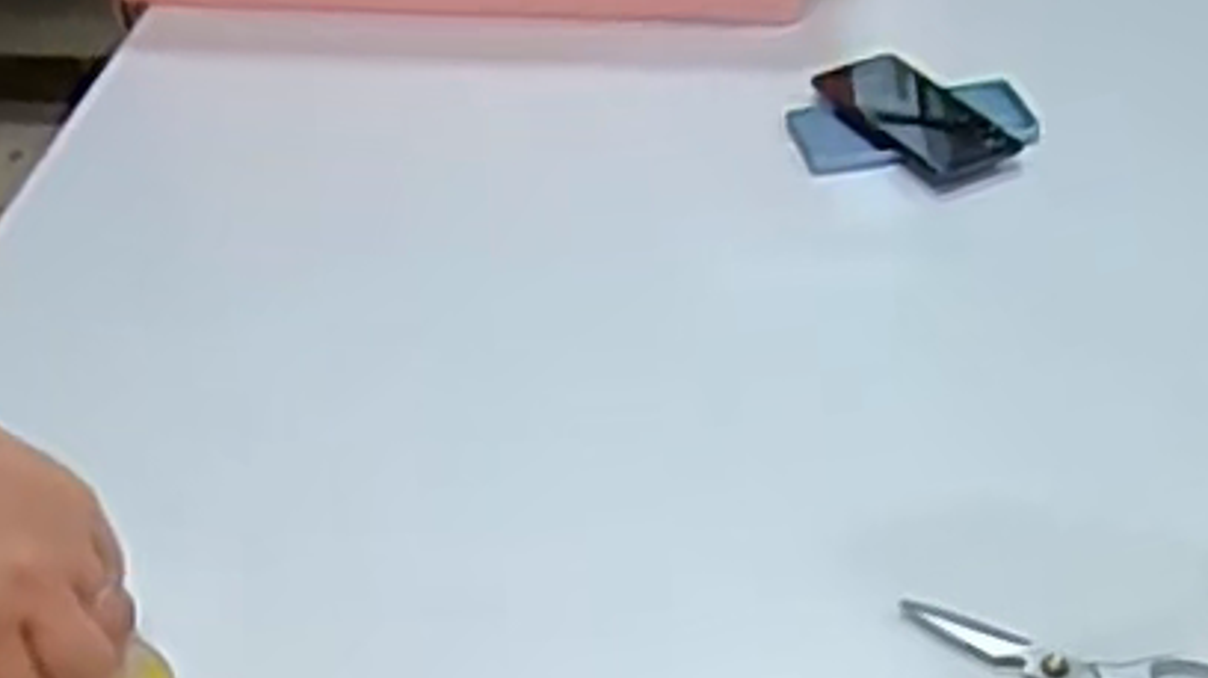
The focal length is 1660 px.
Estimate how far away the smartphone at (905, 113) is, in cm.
116.7
